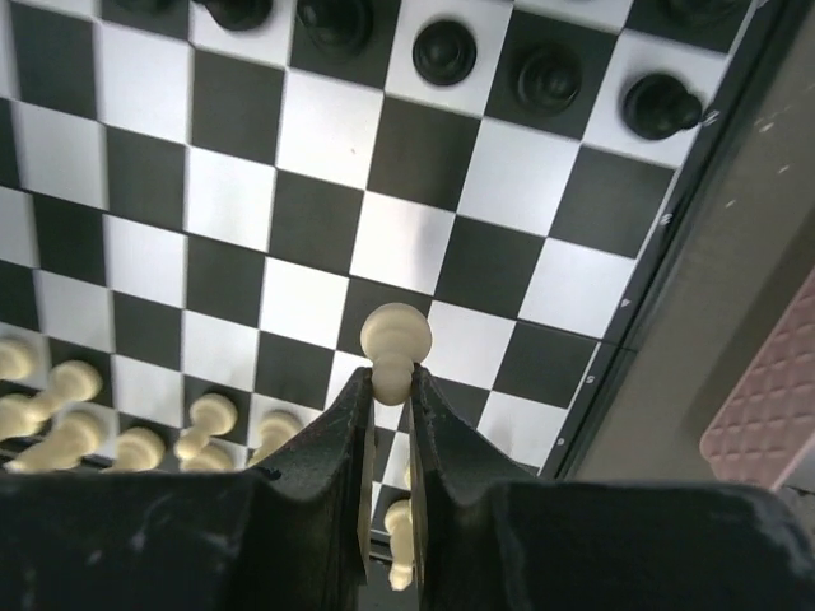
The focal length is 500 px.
Question: Set the gripper width for the squares at pixel (396, 153): how wide is it? A rough figure will do.
Answer: 3 centimeters

Question: Which is closer to where the photo was taken from, the squares at pixel (396, 153) or the cream-white pawn at pixel (396, 336)?
A. the squares
B. the cream-white pawn
Answer: B. the cream-white pawn

Question: Measure the straight-line distance from the cream-white pawn at pixel (396, 336) to the squares at pixel (396, 153).
A. 15 centimeters
B. 8 centimeters
Answer: B. 8 centimeters

